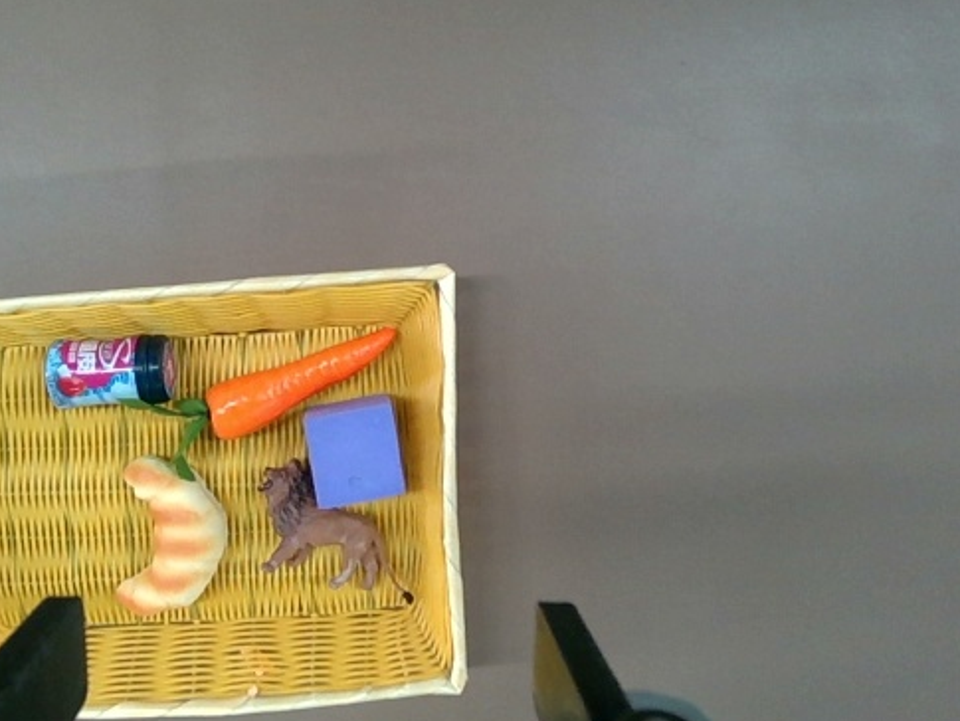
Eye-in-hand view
Operator: In gripper terms, how much left/right and up/down until the tool tip points at the small can in inches? A rough figure will do.
Robot: Move 6 inches left and 0 inches up.
Operator: In the direction the gripper is pointing, how far off is the small can in inches? A rough figure will do.
Robot: Close to 14 inches.
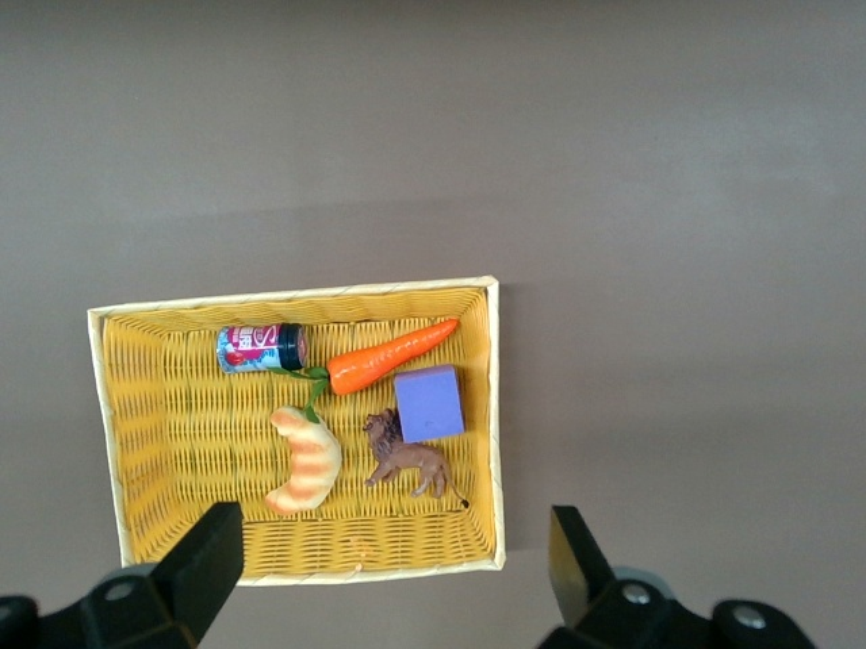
Operator: In gripper terms, how much left/right and up/down until the tool tip points at the small can in inches? A rough figure will do.
Robot: Move 6 inches left and 0 inches up.
Operator: In the direction the gripper is pointing, how far off is the small can in inches? A rough figure will do.
Robot: Close to 14 inches.
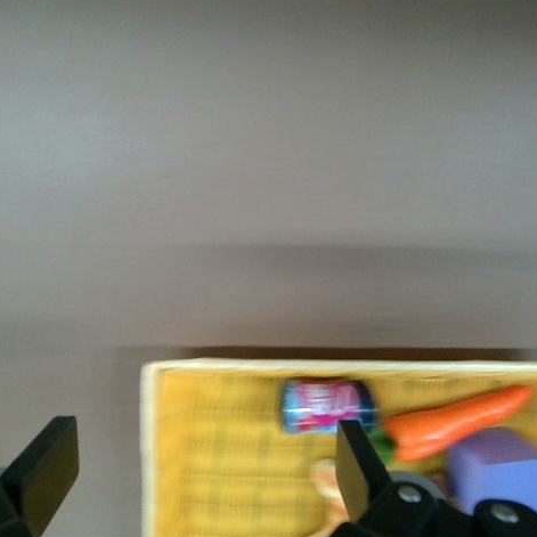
Operator: In gripper terms, how much left/right and up/down until the tool tip points at the toy carrot in inches? A rough figure will do.
Robot: Move 7 inches right and 5 inches down.
Operator: In the direction the gripper is pointing, how far off is the yellow basket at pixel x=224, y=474 in inches? A rough figure will do.
Robot: Close to 10 inches.
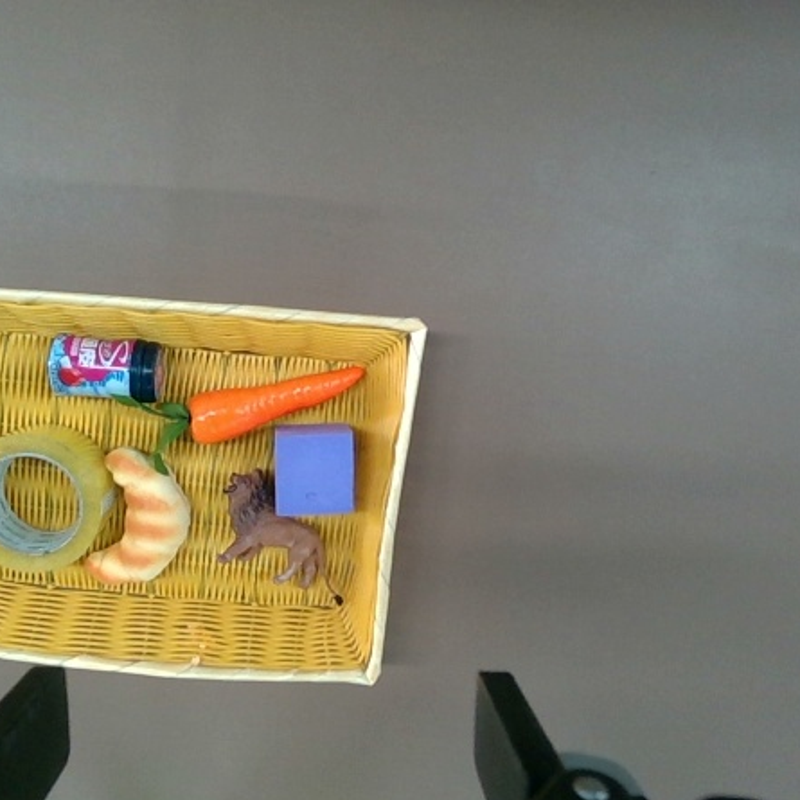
Operator: In gripper terms, how much left/right and up/down until the tool tip points at the toy carrot in inches? A rough figure will do.
Robot: Move 3 inches left and 1 inch up.
Operator: In the direction the gripper is pointing, how far off is the purple cube in inches? A rough figure will do.
Robot: Close to 14 inches.
